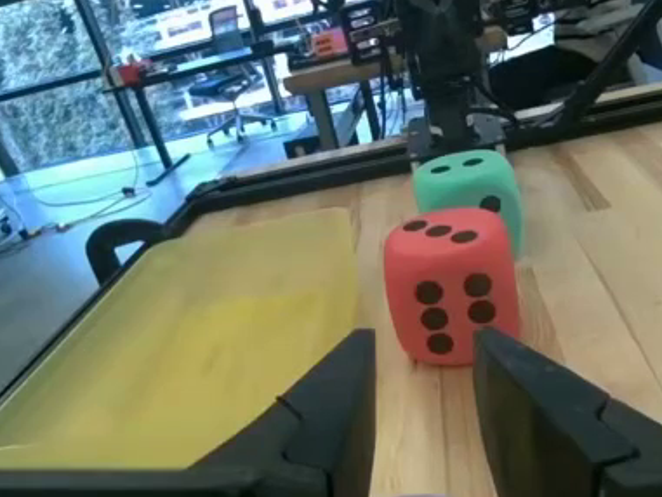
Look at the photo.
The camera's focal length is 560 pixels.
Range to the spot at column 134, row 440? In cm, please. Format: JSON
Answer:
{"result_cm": 30.2}
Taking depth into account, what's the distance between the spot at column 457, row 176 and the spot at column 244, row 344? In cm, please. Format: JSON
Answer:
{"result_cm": 21.6}
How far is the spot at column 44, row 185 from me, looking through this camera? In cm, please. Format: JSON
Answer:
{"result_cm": 508.9}
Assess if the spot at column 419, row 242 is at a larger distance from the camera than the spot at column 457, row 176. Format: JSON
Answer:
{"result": false}
